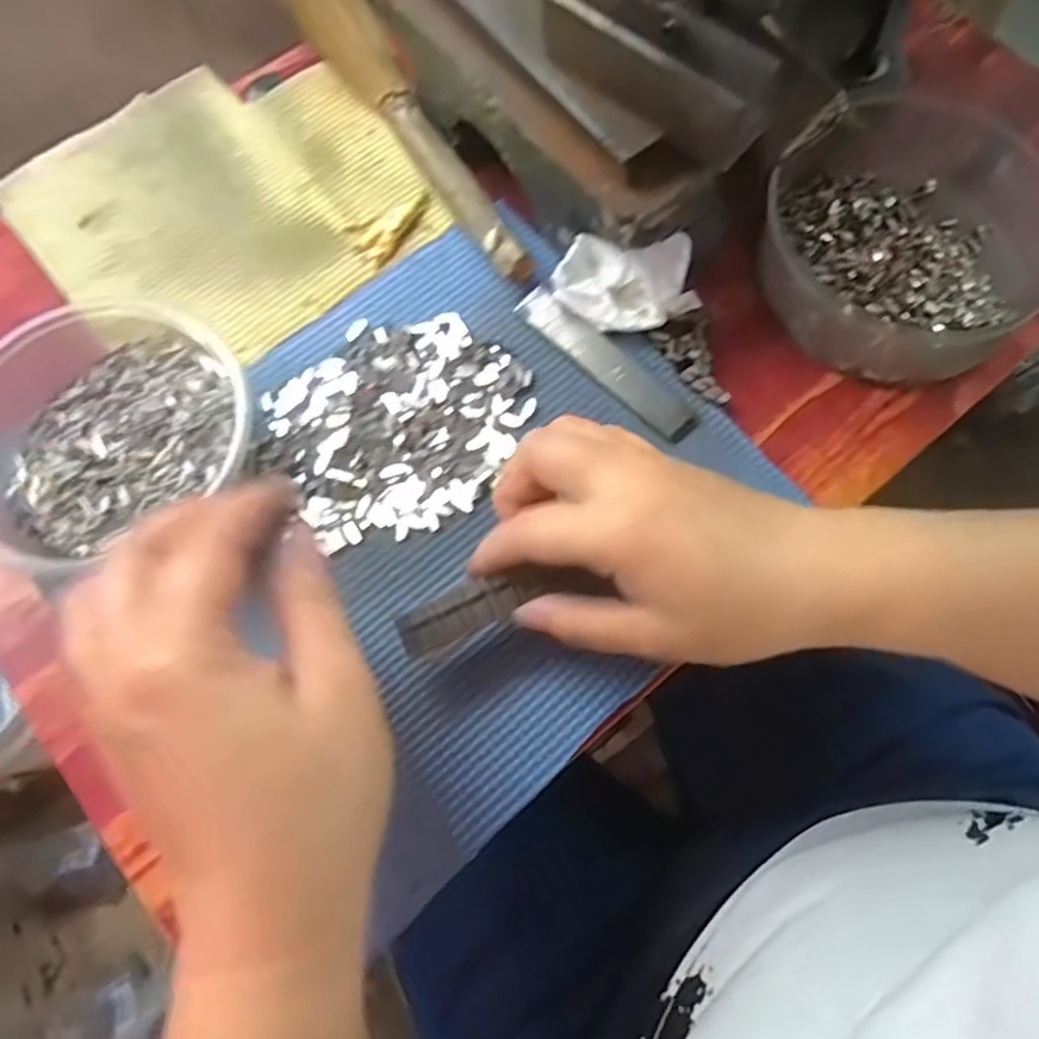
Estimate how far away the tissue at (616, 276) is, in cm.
32.9
